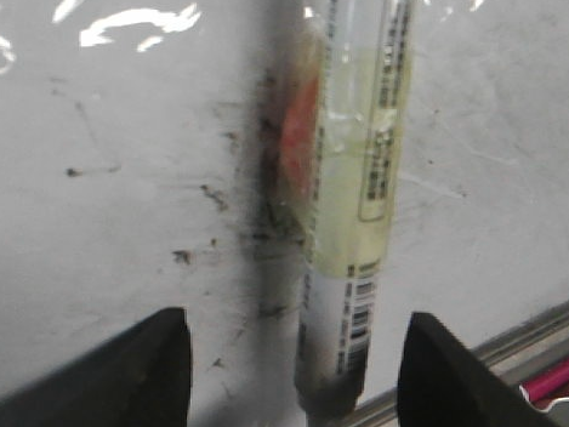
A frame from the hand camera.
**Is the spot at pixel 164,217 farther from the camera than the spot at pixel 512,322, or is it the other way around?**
spot at pixel 512,322

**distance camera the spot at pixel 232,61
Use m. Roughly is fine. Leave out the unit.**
0.11

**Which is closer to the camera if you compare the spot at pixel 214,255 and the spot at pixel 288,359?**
spot at pixel 214,255

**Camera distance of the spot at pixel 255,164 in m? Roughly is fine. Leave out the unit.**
0.12

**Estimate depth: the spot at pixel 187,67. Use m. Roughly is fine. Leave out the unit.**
0.11

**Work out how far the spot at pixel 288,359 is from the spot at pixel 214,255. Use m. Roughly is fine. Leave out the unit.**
0.04

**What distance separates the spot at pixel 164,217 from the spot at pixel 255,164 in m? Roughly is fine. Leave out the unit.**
0.02

